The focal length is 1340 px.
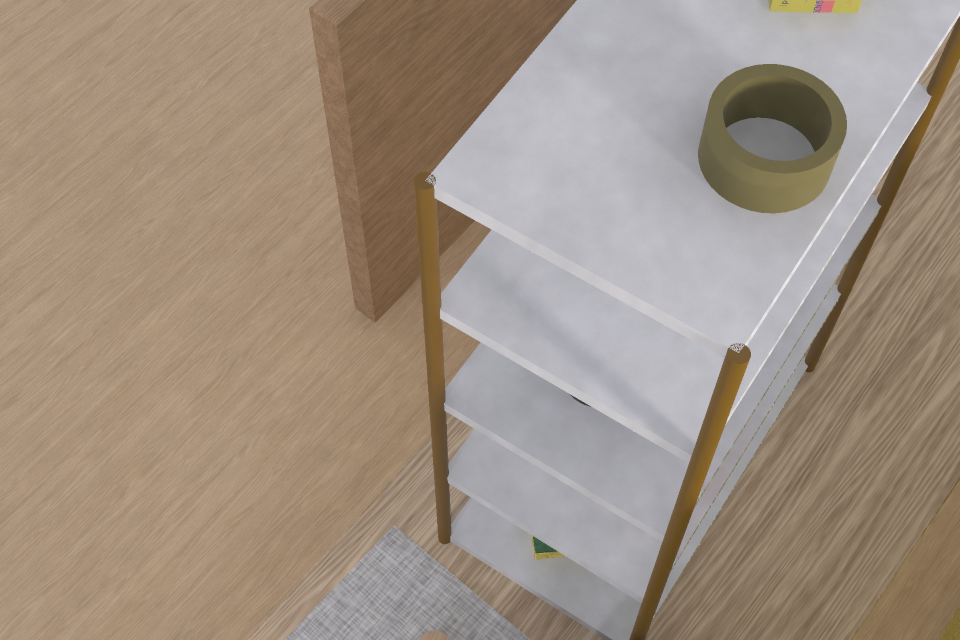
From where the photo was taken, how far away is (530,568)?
5.120ft

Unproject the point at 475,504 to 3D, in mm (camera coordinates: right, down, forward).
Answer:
(-5, 221, 1600)

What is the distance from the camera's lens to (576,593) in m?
1.546

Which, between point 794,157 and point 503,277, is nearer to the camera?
point 794,157

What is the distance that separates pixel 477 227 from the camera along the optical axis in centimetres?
289.7

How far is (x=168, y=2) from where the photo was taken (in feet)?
10.565

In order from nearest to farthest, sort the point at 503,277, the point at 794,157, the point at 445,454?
the point at 794,157 → the point at 503,277 → the point at 445,454

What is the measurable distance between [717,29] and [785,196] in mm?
177

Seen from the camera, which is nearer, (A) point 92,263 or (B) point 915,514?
(B) point 915,514

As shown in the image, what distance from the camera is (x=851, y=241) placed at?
1367 mm

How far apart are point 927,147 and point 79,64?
79.74 inches

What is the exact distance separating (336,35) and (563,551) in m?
0.968

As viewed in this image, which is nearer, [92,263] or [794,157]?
[794,157]

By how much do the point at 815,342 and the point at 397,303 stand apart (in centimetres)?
129.5

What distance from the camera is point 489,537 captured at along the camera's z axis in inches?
62.19

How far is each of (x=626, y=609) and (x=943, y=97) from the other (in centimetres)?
91.4

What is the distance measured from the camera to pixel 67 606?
2.474 meters

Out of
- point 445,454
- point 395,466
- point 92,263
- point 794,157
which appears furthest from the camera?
point 92,263

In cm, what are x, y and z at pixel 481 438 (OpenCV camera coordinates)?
(0.2, 12.8, 145.0)

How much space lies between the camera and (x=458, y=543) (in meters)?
1.581

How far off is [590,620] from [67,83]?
2.099 metres

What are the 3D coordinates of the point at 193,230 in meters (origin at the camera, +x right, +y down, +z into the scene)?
(-0.619, -0.193, 2.891)

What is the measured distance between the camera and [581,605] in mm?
1539
